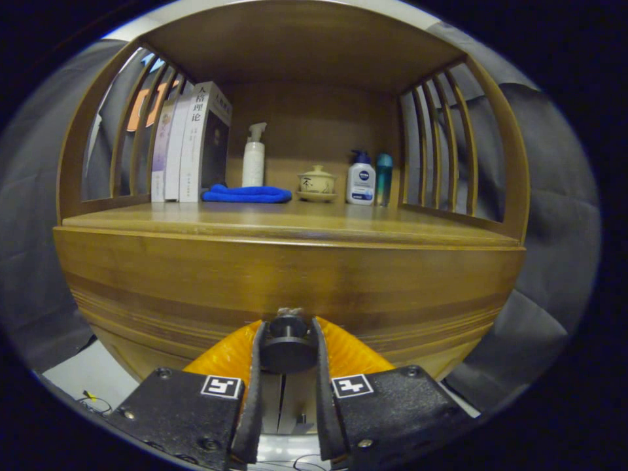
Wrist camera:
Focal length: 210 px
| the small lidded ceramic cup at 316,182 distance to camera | 16 inches. |
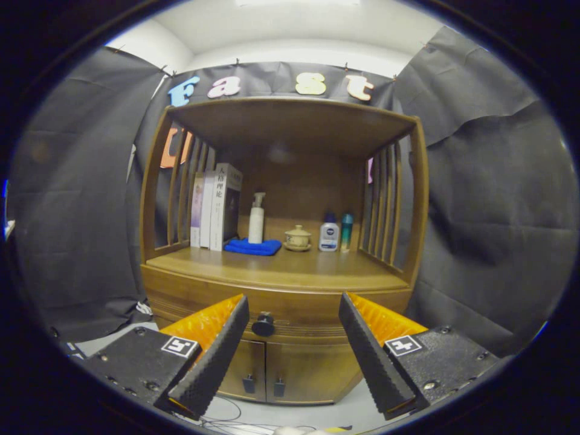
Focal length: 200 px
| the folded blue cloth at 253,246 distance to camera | 20 inches. |
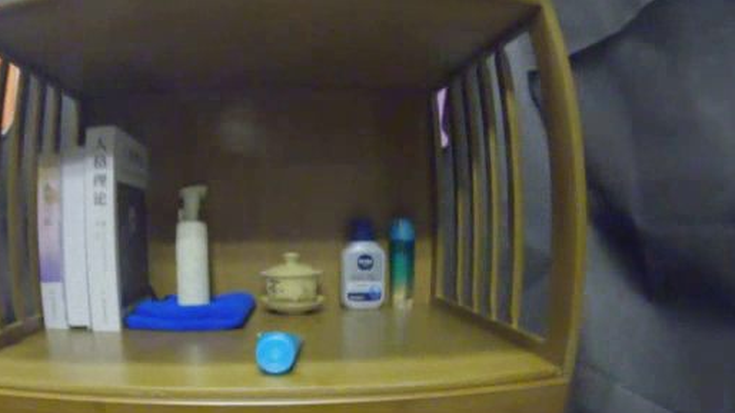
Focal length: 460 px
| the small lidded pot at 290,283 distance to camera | 23 inches. |
